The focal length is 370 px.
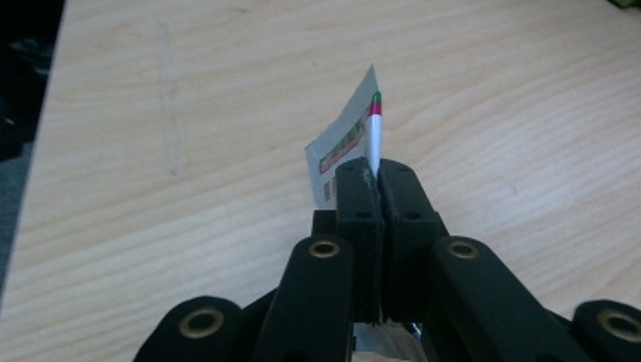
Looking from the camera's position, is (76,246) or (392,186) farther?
(76,246)

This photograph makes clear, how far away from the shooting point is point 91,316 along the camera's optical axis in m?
0.160

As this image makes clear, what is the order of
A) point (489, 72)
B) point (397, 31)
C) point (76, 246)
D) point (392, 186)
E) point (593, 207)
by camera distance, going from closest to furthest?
point (392, 186) < point (593, 207) < point (76, 246) < point (489, 72) < point (397, 31)

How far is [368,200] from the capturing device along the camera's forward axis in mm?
88

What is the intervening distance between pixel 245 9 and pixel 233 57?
0.057m

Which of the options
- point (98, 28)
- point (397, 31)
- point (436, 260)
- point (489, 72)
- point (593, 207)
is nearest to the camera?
point (436, 260)

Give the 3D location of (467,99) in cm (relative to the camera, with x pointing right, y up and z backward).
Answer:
(8.1, 4.5, -20.0)

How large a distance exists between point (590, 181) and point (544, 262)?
1.93 inches

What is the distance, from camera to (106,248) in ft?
0.583

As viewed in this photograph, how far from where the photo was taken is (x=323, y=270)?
6.7 centimetres

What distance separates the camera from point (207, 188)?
18.9 cm

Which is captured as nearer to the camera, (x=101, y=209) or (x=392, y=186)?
(x=392, y=186)

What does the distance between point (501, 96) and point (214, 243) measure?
0.168 m

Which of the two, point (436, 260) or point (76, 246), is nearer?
point (436, 260)

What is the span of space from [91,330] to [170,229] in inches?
1.99

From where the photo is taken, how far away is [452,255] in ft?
0.234

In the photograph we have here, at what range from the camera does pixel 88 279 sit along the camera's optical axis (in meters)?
0.170

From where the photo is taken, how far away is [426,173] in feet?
0.582

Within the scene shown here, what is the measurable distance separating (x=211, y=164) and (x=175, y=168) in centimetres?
2.0

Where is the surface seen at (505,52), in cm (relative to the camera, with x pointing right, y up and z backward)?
(11.2, 7.8, -21.8)

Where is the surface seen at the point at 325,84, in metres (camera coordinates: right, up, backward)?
(0.003, 0.058, -0.222)

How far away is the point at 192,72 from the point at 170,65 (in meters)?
0.020

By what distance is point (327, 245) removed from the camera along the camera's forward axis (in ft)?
0.248
